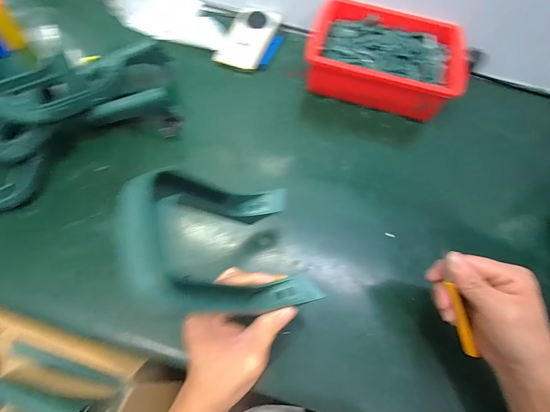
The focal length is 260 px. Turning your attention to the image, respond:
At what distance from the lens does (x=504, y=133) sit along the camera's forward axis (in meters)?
0.436

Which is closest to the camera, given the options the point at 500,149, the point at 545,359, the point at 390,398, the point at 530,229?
the point at 545,359

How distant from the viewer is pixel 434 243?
1.410 ft

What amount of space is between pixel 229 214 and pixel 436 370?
305mm

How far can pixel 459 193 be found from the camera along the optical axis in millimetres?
424

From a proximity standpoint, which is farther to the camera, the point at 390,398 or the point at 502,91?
the point at 502,91

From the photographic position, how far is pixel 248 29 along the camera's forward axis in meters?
0.506

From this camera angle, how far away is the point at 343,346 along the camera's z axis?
31.5 centimetres

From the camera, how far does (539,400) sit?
221 mm

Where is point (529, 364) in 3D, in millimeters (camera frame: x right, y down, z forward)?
(219, 136, 218)

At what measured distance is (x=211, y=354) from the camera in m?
0.216

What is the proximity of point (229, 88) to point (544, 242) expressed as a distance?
1.869ft

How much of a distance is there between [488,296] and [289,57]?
48.1 cm

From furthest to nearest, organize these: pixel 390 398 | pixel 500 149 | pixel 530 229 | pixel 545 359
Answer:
1. pixel 500 149
2. pixel 530 229
3. pixel 390 398
4. pixel 545 359

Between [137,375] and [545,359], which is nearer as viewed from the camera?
[545,359]

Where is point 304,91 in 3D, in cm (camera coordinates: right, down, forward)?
(5.5, -21.6, 47.8)

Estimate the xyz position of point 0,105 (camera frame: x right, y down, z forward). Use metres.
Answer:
(-0.374, -0.137, 0.361)

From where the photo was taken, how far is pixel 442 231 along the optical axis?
42.4 centimetres

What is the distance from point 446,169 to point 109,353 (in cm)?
55.6

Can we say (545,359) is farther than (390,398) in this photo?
No

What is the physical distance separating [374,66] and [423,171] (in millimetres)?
213

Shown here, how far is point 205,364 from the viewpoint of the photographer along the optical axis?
0.217 metres

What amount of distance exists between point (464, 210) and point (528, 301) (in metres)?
0.231
